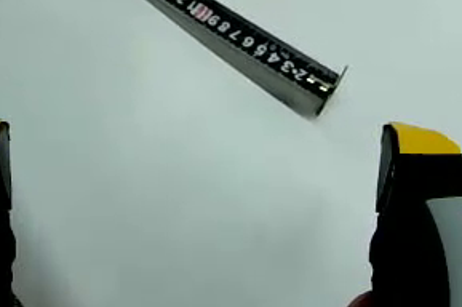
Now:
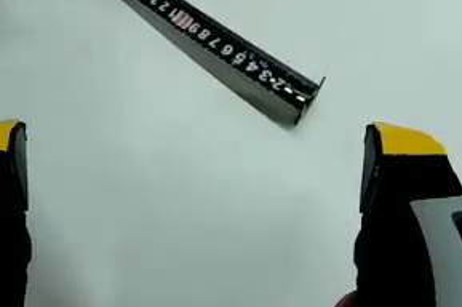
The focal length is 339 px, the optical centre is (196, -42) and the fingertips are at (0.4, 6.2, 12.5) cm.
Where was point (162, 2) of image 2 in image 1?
out of view
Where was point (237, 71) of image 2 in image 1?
[258, 62]
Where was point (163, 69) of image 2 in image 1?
[179, 61]
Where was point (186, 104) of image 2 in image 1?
[206, 96]
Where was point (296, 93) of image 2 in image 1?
[318, 83]
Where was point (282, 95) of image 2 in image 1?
[304, 85]
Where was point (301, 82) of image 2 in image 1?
[322, 72]
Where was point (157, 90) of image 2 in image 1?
[177, 82]
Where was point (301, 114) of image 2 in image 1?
[324, 103]
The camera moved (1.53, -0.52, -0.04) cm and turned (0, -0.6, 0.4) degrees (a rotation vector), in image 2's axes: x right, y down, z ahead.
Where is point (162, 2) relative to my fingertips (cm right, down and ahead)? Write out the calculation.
Same point in image 1: out of view, so can't triangulate
Estimated depth ≈ 24.0 cm
Right of the camera = (x − centre x) × depth ÷ focal length = (162 − 196) × 24.0 ÷ 339 = -2.4 cm
Down from the camera = (y − centre y) × depth ÷ focal length = (2 − (-42)) × 24.0 ÷ 339 = 3.1 cm
Offset = (right, down, depth) − fingertips = (-2.4, 3.1, 24.0) − (0.4, 6.2, 12.5) = (-2.8, -3.1, 11.5) cm
Would the fingertips close on that exact spot? no
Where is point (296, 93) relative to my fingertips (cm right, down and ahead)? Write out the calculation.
Same point in image 1: (318, 83)
Lens distortion: too large to triangulate
Estimated depth ≈ 17.1 cm
Right of the camera ≈ 5.5 cm
Down from the camera ≈ 7.4 cm
Offset = (right, down, depth) − fingertips = (5.5, 7.4, 17.1) − (0.4, 6.2, 12.5) = (5.1, 1.2, 4.6) cm
Would the fingertips close on that exact spot? no
